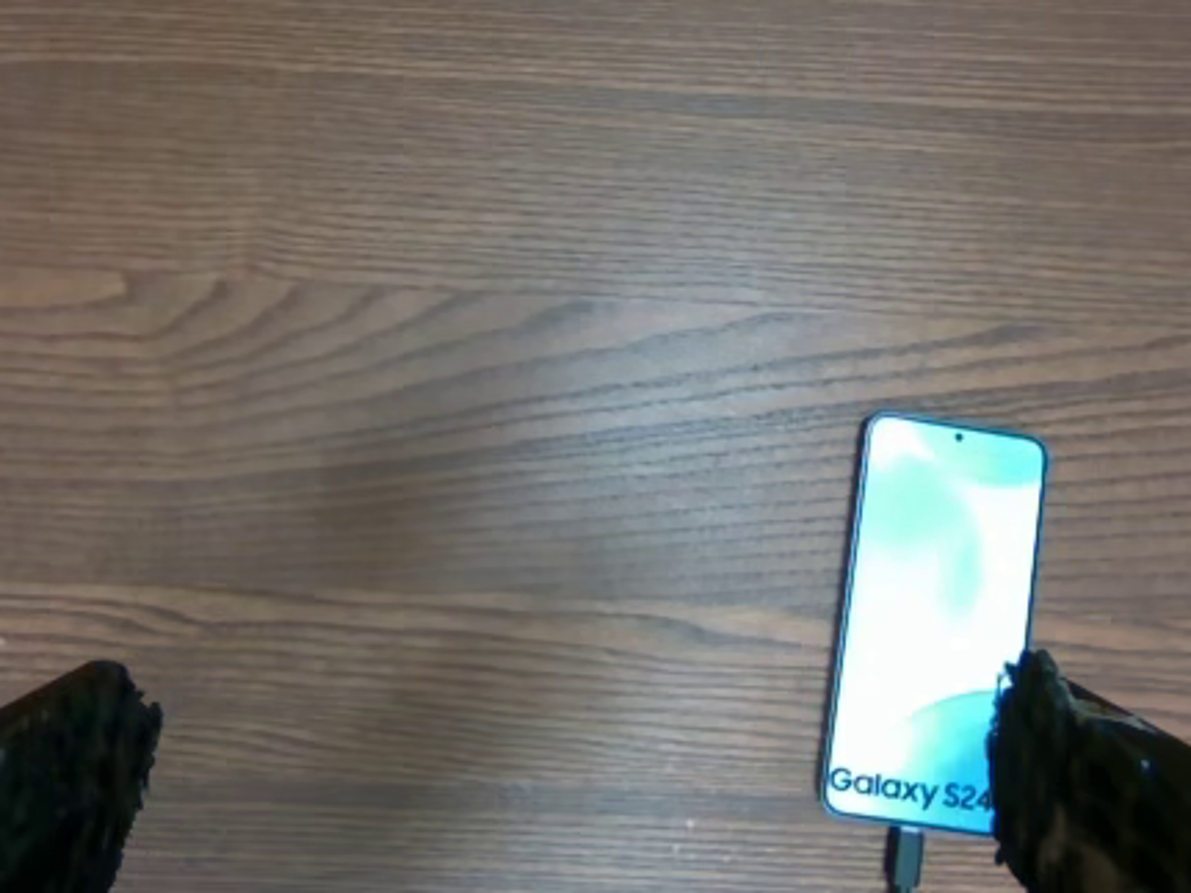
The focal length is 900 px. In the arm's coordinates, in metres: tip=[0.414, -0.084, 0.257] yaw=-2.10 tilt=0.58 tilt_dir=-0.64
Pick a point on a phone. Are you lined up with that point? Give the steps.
Phone: at (951, 479)
Spot straight below the gripper: (529, 564)
Error right in the picture ≈ 0.168 m
Error up in the picture ≈ 0.036 m
Picture right, in the arm's axes = (cos(yaw), sin(yaw)) = (cos(-2.10), sin(-2.10)) = (-0.505, -0.863)
Picture up, in the arm's axes = (-sin(yaw), cos(yaw)) = (0.863, -0.505)
Move = error right · picture right + error up · picture up = 0.168 · (-0.505, -0.863) + 0.036 · (0.863, -0.505) = (-0.054, -0.163) m
Goal = tip + move = (0.414, -0.084) + (-0.054, -0.163) = (0.360, -0.247) m
Length of the move = √((-0.054)² + (-0.163)²) = 0.172 m
Lined up (within 0.02 m)? 0.172 ≥ 0.02, so no
